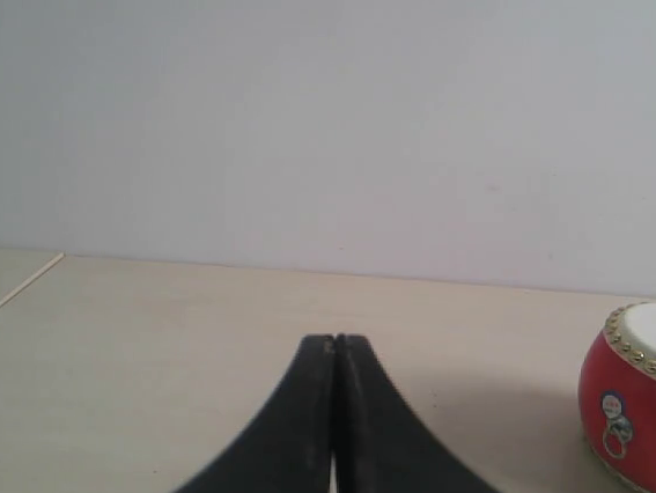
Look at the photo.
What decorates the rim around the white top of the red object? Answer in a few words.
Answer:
a row of gold-colored studs
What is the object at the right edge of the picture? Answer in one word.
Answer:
Drum
Which is closer to where the photo was taken from, the surface at (391, 426) or the red drum at (650, 418)?
Answer:
surface at (391, 426)
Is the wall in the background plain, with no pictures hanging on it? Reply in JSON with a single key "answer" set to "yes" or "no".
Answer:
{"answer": "yes"}
